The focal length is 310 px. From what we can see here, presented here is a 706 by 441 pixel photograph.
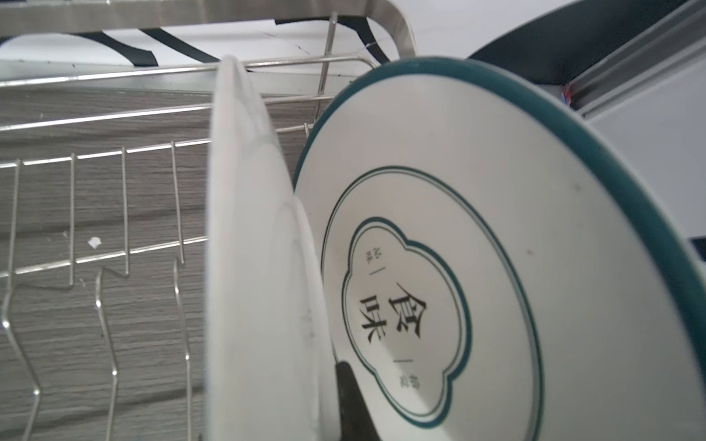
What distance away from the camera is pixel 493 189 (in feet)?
0.294

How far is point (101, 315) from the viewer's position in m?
0.179

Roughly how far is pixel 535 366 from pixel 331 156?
10.7 cm

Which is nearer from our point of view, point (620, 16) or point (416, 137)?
point (416, 137)

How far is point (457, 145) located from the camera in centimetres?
9.5

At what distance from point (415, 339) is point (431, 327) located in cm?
1.1

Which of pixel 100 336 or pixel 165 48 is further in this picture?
pixel 165 48

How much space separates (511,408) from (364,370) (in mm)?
71

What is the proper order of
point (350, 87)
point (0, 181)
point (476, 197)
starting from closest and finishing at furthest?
point (476, 197), point (350, 87), point (0, 181)

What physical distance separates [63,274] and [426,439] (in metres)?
0.225

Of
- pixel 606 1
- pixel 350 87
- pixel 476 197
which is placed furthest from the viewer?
pixel 606 1

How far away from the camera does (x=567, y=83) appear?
34.3cm

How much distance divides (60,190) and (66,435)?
14.2cm

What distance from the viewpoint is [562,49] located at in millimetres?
291

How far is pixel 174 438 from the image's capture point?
18.1 centimetres

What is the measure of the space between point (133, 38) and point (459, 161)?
255 millimetres

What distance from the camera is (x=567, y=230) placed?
0.245 ft

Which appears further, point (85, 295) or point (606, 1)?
point (606, 1)

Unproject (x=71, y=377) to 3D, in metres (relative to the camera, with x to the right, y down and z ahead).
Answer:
(-0.171, 0.090, 0.171)

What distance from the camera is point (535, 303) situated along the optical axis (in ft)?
0.285

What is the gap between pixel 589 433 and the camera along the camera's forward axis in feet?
0.253

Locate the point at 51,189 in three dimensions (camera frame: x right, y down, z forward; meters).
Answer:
(-0.205, -0.020, 0.184)

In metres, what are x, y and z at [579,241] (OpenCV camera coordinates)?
(0.048, 0.004, 0.073)
